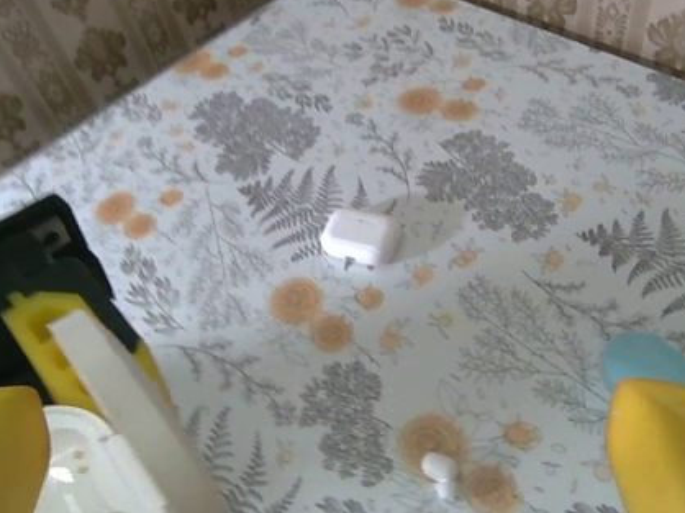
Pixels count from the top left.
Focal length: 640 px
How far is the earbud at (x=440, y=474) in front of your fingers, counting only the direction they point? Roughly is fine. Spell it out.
Nineteen centimetres.
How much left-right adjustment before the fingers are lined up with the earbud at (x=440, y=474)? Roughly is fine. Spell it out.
Right: seven centimetres.
